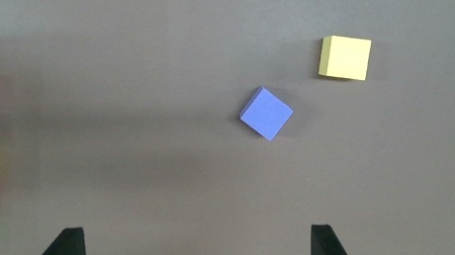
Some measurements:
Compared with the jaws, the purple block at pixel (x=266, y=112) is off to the right.
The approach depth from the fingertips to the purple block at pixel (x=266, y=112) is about 43.1 cm.
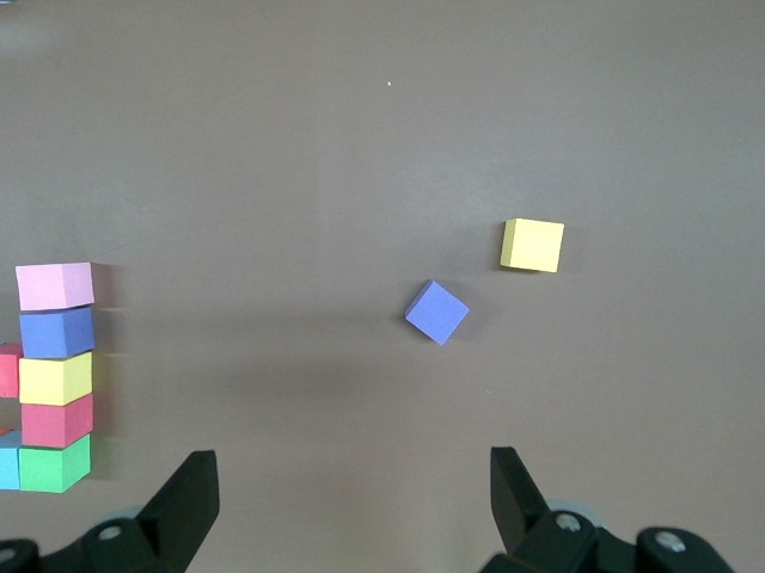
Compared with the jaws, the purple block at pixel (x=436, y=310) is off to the right.
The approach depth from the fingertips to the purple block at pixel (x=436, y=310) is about 43.1 cm.
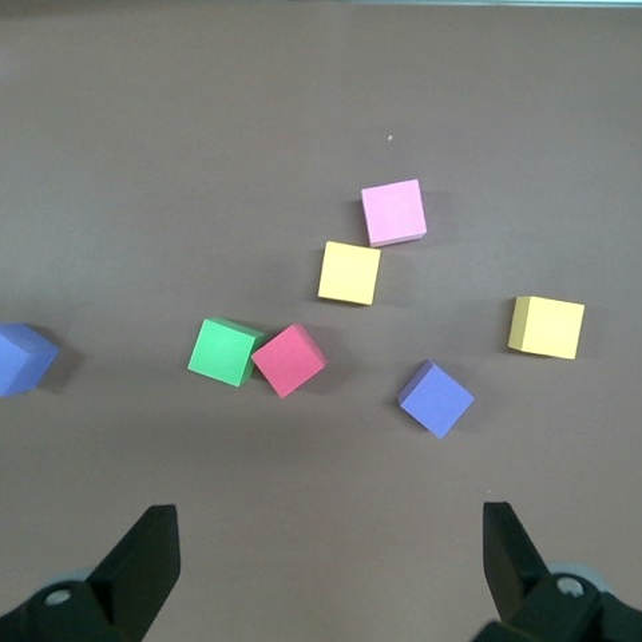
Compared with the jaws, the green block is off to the left.
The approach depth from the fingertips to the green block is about 41.3 cm.
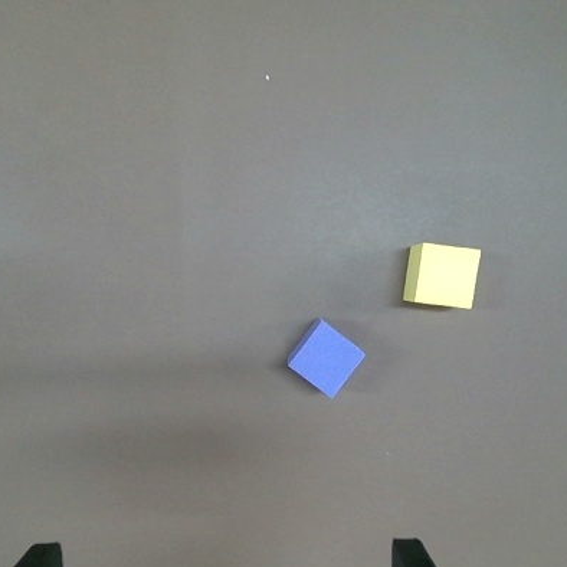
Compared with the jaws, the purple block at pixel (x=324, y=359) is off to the right.
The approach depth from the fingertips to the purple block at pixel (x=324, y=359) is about 42.9 cm.
